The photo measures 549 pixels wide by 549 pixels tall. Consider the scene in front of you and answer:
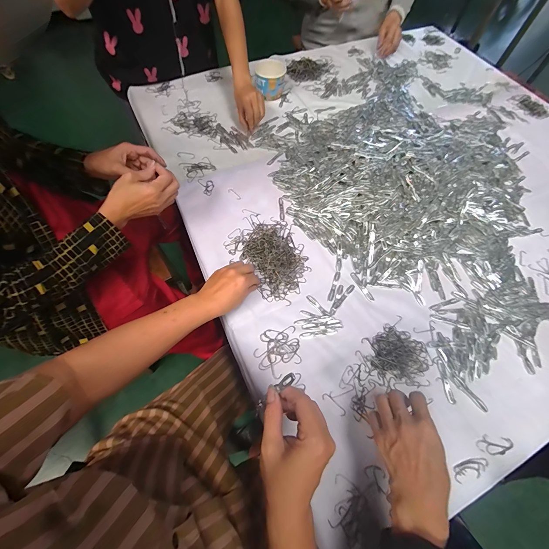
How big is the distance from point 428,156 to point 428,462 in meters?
0.603

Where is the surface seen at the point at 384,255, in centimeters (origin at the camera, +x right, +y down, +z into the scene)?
(23.3, -4.1, 57.4)

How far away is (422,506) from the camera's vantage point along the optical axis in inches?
11.19

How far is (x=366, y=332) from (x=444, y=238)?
29.1 cm

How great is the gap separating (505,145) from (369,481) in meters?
0.923

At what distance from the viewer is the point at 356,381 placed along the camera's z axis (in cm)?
46.3

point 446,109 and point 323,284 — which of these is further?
point 446,109

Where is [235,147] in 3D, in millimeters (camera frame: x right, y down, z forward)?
(-105, -336, 720)

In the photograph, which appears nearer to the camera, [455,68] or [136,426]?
[136,426]

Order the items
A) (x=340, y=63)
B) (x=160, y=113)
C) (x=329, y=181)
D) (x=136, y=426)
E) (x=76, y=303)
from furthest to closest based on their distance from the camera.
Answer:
(x=340, y=63) > (x=160, y=113) > (x=329, y=181) > (x=76, y=303) > (x=136, y=426)

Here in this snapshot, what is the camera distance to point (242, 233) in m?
0.593

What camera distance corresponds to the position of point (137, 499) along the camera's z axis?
0.265m

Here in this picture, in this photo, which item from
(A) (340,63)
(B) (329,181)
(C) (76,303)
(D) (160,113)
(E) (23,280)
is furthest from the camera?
(A) (340,63)

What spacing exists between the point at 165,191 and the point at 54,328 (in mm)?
350

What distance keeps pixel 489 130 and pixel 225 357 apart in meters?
0.976

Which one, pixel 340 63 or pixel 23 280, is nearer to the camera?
pixel 23 280

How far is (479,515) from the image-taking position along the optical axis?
1.189 metres

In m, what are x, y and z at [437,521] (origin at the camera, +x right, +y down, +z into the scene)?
(0.166, 0.252, 0.277)

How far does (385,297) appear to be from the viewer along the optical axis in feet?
1.762

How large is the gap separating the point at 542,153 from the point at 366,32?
764 millimetres

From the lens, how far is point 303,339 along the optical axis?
0.493 metres

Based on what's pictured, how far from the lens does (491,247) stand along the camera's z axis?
59.6 centimetres

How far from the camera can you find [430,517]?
27.9cm
